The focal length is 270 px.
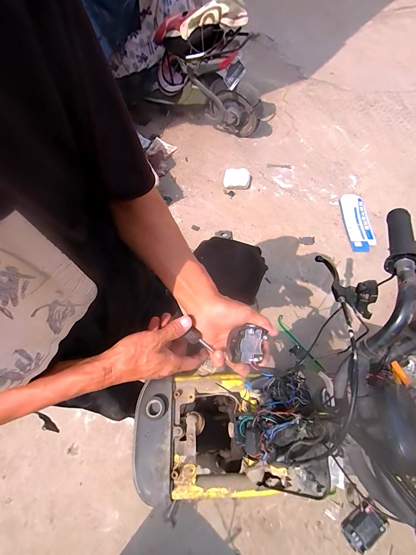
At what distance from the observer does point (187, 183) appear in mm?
1809

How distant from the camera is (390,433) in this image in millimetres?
314

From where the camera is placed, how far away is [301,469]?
484mm

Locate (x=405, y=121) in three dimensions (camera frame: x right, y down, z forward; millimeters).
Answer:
(1459, -1152, 1970)

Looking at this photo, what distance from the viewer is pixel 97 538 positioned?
0.968 m

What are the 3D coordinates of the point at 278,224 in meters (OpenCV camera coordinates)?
(0.428, -0.320, 1.616)

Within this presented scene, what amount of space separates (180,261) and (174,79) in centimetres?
190.3

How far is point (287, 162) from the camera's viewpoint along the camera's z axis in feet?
5.937

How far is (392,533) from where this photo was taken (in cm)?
94.1

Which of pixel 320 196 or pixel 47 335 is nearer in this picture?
pixel 47 335

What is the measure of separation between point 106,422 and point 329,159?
2012mm

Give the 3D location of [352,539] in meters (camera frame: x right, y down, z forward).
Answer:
(0.496, 0.900, 0.914)

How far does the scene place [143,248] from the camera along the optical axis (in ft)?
1.352

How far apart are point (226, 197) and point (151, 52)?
103.9 cm

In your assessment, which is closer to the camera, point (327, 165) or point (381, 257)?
point (381, 257)

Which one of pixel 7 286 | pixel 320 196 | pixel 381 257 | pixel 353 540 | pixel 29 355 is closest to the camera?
pixel 7 286

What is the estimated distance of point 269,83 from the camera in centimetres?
212.8

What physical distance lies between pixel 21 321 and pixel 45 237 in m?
0.084

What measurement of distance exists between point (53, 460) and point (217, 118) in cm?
215.3

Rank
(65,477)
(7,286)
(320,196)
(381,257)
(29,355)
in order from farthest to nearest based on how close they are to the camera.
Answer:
(320,196)
(381,257)
(65,477)
(29,355)
(7,286)

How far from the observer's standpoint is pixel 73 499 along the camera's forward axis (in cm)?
102.2

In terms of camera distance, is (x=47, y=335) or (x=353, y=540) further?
(x=353, y=540)

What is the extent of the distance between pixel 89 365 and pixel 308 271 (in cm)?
133.2
